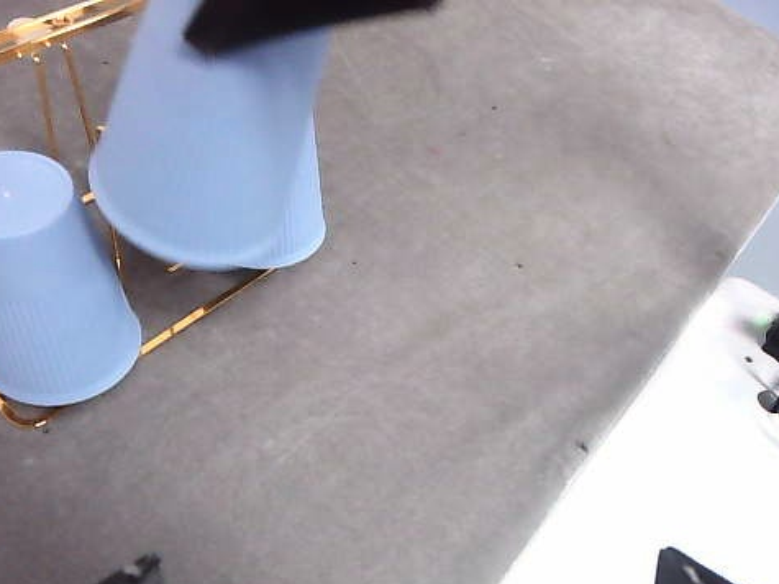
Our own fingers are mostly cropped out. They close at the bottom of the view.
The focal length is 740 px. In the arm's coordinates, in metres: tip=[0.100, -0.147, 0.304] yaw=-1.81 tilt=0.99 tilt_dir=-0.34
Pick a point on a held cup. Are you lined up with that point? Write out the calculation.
Held cup: at (205, 138)
Spot straight below the gripper: below the picture
Gap right in the picture: about -0.080 m
Gap up in the picture: about 0.249 m
Picture right, in the arm's axes = (cos(yaw), sin(yaw)) = (cos(-1.81), sin(-1.81)) = (-0.237, -0.972)
Picture up, in the arm's axes = (-sin(yaw), cos(yaw)) = (0.972, -0.237)
Move = gap right * picture right + gap up * picture up = -0.080 * (-0.237, -0.972) + 0.249 * (0.972, -0.237) = (0.261, 0.019) m
Goal = tip + move = (0.100, -0.147) + (0.261, 0.019) = (0.361, -0.128) m
Length of the move = sqrt(0.261^2 + 0.019^2) = 0.262 m
Lined up (within 0.02 m)? 0.262 >= 0.02, so no
